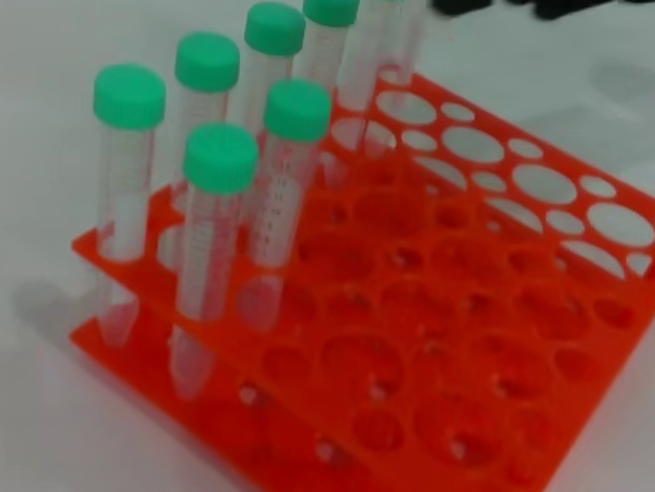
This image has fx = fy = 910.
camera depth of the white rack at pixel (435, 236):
Not in view.
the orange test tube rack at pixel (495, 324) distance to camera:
319 millimeters.
